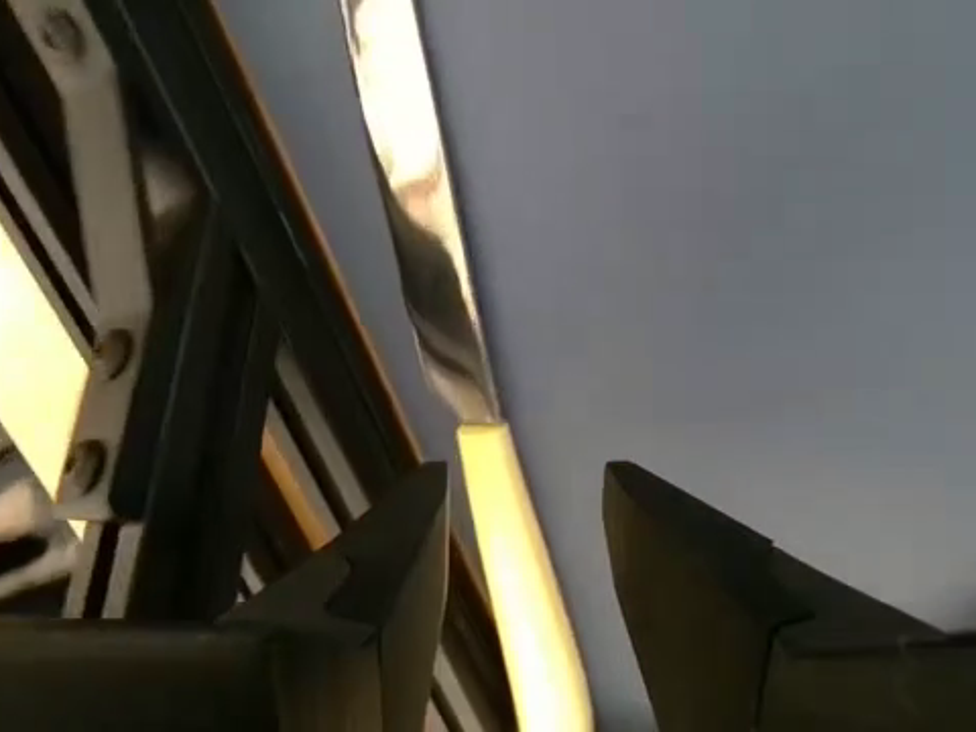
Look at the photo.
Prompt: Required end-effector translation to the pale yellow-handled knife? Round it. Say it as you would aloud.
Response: Right zero inches, then down two inches, then forward one inch.

